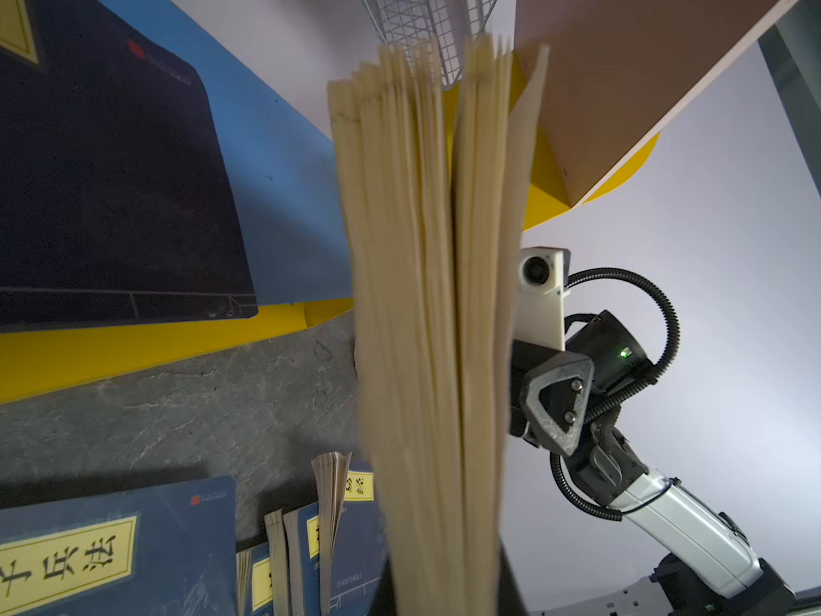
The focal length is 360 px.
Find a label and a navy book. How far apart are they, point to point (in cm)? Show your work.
Label: at (86, 554), depth ~ 19.8 cm
Navy book: at (121, 563), depth ~ 21.2 cm
Difference across the image ~ 1.6 cm
Depth difference = 21.2 - 19.8 = 1.4 cm
Straight-line distance = sqrt(difference across the image**2 + depth difference**2) = sqrt(1.6**2 + 1.4**2) = 2.1 cm
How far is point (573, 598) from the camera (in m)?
0.759
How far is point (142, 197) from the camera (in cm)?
15.0
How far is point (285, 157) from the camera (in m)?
0.325
